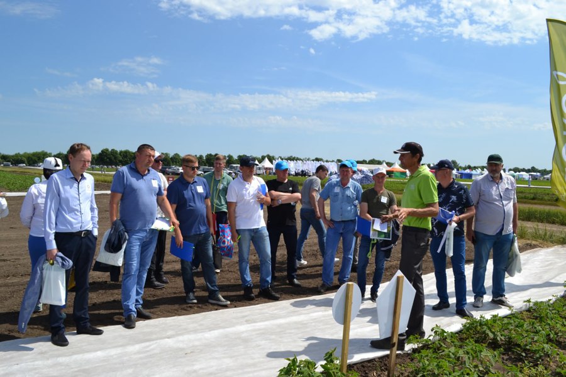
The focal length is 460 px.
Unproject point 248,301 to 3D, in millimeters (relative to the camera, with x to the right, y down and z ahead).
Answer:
(-505, 1641, 6625)

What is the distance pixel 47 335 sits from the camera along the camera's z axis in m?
5.00

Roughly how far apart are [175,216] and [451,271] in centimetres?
538

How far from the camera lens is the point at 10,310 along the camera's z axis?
587 centimetres

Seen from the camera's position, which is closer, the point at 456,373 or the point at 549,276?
the point at 456,373

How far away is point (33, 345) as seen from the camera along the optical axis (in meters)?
4.60

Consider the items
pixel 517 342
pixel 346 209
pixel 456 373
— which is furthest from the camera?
pixel 346 209

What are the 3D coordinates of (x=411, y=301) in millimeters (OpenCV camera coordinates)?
(1174, 1031, 4184)

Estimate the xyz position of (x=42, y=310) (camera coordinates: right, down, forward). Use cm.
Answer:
(-317, 160, 604)

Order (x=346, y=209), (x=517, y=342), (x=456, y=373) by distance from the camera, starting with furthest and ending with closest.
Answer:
(x=346, y=209)
(x=517, y=342)
(x=456, y=373)

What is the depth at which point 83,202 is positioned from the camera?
4.96 m

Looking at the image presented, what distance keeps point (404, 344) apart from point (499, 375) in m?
1.09

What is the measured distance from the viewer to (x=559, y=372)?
414 cm

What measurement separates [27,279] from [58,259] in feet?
11.3

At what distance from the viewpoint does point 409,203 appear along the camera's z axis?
510 centimetres

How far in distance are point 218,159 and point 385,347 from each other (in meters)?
4.32

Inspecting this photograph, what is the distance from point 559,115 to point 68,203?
25.9 ft

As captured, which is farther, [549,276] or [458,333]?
[549,276]

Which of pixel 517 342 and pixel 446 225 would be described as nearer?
pixel 517 342

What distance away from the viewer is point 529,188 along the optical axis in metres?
51.1

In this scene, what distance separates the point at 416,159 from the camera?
16.2 ft

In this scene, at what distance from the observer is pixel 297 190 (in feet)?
24.1

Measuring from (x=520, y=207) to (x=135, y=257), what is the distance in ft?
68.8
